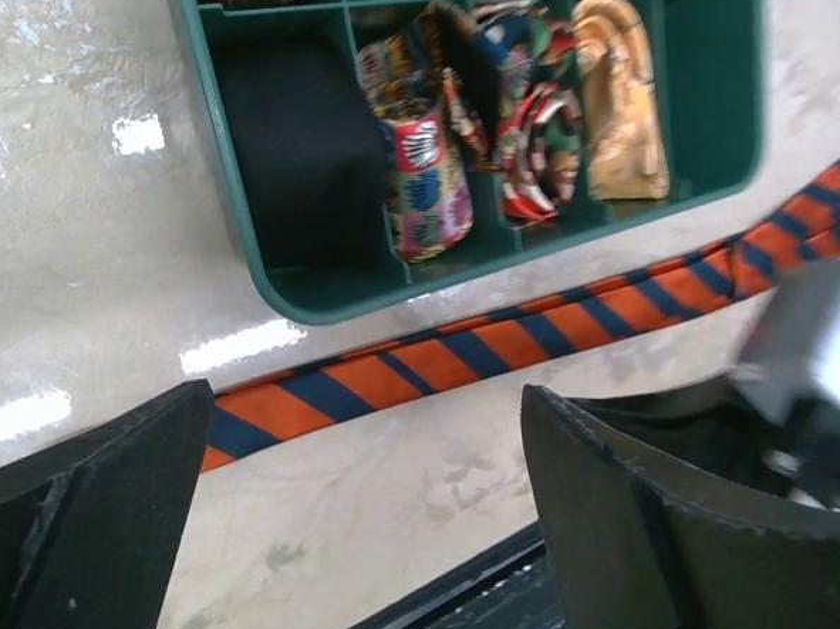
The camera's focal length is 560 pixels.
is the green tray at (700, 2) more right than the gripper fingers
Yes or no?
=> Yes
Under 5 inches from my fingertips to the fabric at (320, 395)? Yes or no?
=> No
